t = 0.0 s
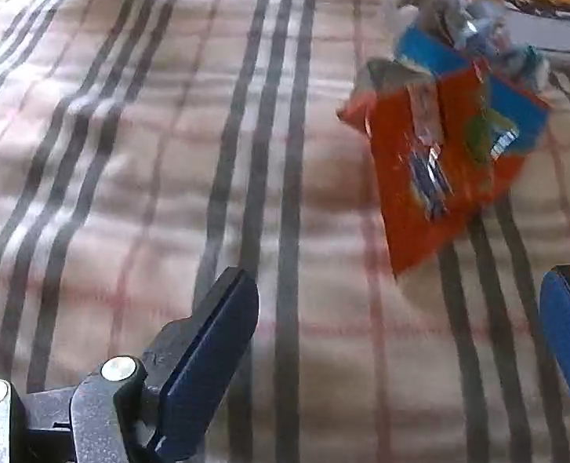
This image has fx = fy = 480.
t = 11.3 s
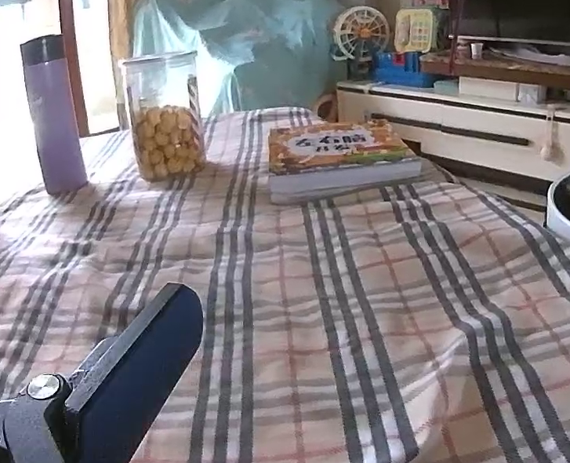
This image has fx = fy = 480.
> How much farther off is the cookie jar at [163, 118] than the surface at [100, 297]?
0.22 metres.
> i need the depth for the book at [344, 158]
0.51 metres.
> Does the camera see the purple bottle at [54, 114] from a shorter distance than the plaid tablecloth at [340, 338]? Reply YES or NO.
NO.
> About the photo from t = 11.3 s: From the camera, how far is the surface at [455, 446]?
0.20 metres.
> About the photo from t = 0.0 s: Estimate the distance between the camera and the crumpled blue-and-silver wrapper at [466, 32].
0.17 metres.
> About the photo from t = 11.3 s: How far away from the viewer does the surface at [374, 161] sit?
0.49 metres.
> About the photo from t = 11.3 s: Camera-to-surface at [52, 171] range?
0.57 metres.
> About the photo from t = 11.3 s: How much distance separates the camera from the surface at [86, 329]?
0.32 metres.
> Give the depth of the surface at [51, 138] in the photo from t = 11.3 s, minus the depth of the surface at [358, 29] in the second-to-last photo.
0.33 metres.
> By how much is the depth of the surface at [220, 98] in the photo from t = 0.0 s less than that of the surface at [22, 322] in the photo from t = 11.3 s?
0.13 metres.
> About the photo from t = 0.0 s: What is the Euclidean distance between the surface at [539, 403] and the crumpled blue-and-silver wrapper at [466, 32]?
0.14 metres.
